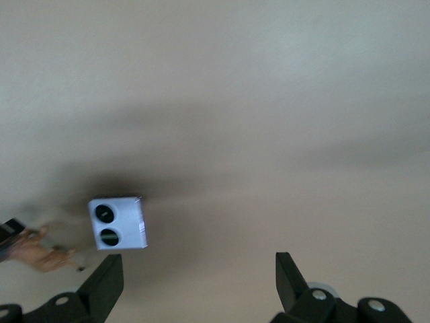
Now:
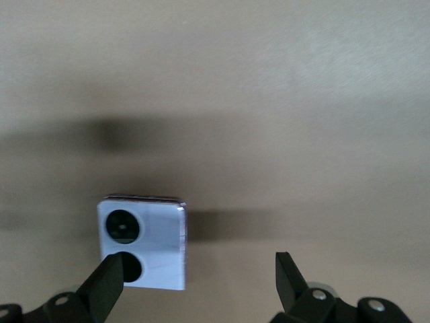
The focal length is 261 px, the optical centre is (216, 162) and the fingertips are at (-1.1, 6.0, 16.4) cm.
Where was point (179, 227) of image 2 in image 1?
[137, 212]
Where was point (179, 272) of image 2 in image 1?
[140, 238]
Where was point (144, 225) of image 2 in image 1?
[117, 212]
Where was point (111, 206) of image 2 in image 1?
[97, 202]
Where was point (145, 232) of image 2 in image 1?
[118, 216]
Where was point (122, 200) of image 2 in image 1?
[103, 199]
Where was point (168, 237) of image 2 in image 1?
[132, 218]
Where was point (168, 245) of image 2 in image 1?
[132, 222]
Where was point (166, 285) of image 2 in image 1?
[134, 246]
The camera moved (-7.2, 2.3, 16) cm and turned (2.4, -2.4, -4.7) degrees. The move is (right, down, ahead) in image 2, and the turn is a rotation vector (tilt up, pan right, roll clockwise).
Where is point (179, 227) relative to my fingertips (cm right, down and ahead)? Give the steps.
Match in image 1: (137, 212)
Lens distortion: small
With the camera's turn undone = (137, 212) rotated by (-2.4, 2.4, 4.7) degrees = (144, 217)
Parallax in x = 144 - 179 = -35 px
Pixels from centre = 144 - 216 = -72 px
Depth = (focal length * move right - pixels from centre * move ahead) / parallax = (261 * (-7.2) - (-72) * 16) / (-35) = (-1879.2 - (-1152)) / (-35) = -727.2 / (-35) = 20.8 cm
Right of the camera = (x - centre x) * depth / focal length = (179 - 216) * 20.8 / 261 = -2.9 cm
Down from the camera = (y - centre y) * depth / focal length = (227 - 162) * 20.8 / 261 = 5.2 cm
From the fingertips = (right, down, depth) - fingertips = (-2.9, 5.2, 20.8) - (-1.1, 6.0, 16.4) = (-1.8, -0.8, 4.4) cm
Would closing now pinch that exact spot? no
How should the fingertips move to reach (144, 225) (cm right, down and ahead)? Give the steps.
Match in image 1: (117, 212)
Lens distortion: small
With the camera's turn undone = (117, 212) rotated by (-2.4, 2.4, 4.7) degrees = (124, 215)
Parallax in x = 124 - 144 = -20 px
Pixels from centre = 124 - 216 = -92 px
Depth = (focal length * move right - pixels from centre * move ahead) / parallax = (261 * (-7.2) - (-92) * 16) / (-20) = (-1879.2 - (-1472)) / (-20) = -407.2 / (-20) = 20.4 cm
Right of the camera = (x - centre x) * depth / focal length = (144 - 216) * 20.4 / 261 = -5.6 cm
Down from the camera = (y - centre y) * depth / focal length = (225 - 162) * 20.4 / 261 = 4.9 cm
From the fingertips = (right, down, depth) - fingertips = (-5.6, 4.9, 20.4) - (-1.1, 6.0, 16.4) = (-4.5, -1.1, 4.0) cm
Would closing now pinch that exact spot? no
